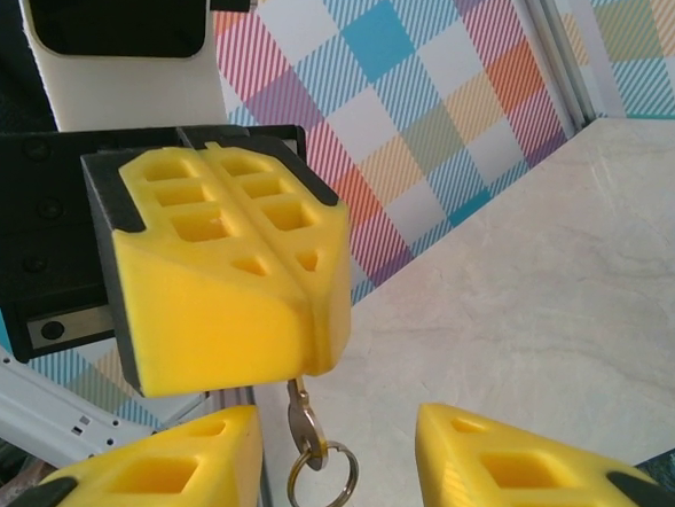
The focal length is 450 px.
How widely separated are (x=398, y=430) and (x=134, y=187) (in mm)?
442

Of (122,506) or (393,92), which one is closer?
(122,506)

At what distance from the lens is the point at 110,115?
0.126 m

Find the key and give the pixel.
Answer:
[300, 419]

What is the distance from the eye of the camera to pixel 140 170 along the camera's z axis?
0.099 meters

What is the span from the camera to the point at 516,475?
7.2 cm

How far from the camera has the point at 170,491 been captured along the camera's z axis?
0.072m

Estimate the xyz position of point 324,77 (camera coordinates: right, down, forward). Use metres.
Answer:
(-0.019, -0.260, 0.665)

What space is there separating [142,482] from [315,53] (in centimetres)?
66.6

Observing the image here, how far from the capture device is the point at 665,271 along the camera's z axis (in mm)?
438

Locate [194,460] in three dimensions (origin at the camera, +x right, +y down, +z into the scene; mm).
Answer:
(-22, 32, 69)

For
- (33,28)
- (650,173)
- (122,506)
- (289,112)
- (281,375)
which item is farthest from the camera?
(289,112)

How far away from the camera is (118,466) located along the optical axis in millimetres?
66

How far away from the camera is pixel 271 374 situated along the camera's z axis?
7.9cm

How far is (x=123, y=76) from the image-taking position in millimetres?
124

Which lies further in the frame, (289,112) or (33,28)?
(289,112)

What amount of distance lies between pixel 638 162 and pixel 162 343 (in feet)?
2.215

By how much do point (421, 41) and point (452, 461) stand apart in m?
0.726
